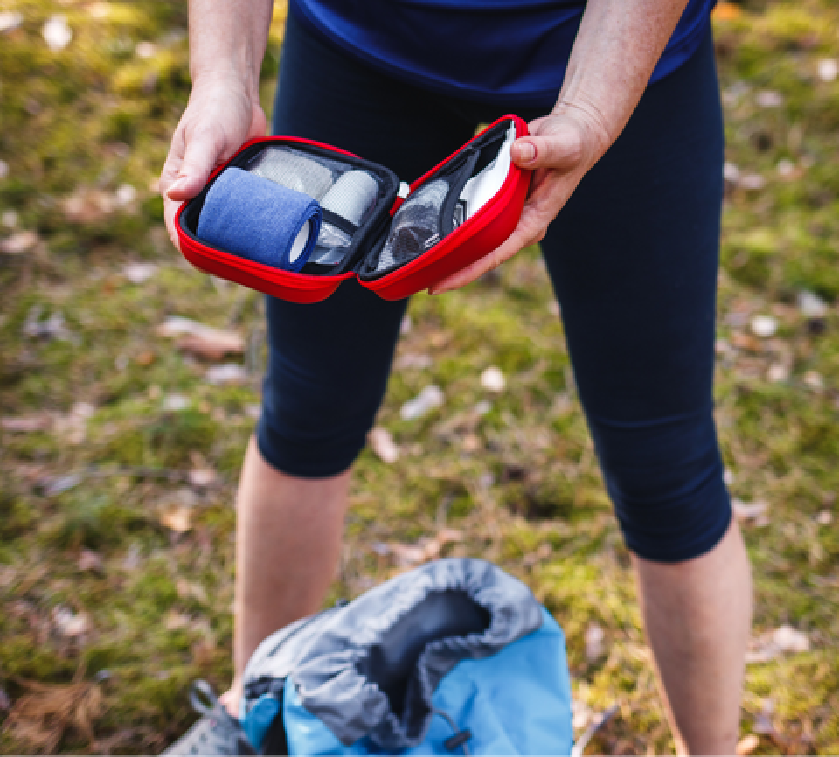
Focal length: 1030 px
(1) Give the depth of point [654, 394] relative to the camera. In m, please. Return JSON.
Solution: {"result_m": 0.795}
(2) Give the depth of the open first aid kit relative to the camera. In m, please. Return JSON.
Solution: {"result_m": 0.755}
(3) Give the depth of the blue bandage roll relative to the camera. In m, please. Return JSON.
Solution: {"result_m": 0.694}
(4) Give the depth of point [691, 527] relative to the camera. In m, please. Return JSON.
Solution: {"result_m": 0.835}
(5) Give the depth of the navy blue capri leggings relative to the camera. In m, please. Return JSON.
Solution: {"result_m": 0.773}
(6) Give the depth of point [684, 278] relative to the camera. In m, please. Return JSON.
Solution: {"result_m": 0.770}
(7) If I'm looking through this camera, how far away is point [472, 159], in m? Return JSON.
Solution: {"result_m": 0.731}
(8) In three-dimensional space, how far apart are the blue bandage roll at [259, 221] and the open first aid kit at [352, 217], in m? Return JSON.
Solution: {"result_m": 0.085}
